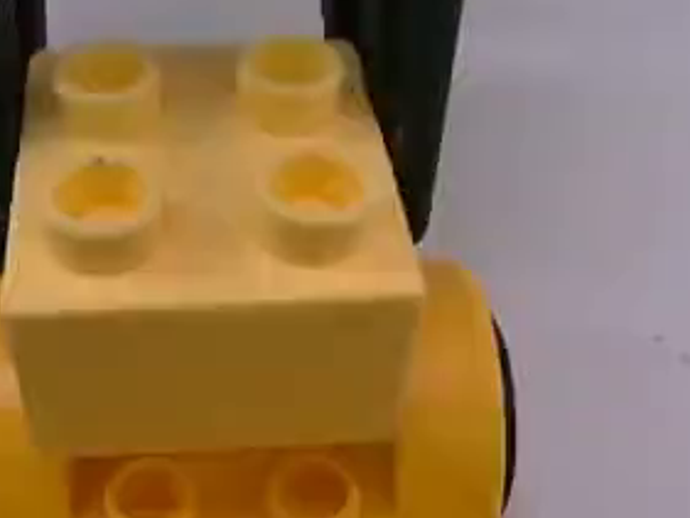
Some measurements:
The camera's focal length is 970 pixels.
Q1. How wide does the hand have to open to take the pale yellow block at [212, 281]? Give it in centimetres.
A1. Close to 3.2 centimetres.

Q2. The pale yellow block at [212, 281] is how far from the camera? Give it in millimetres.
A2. Roughly 74 millimetres.

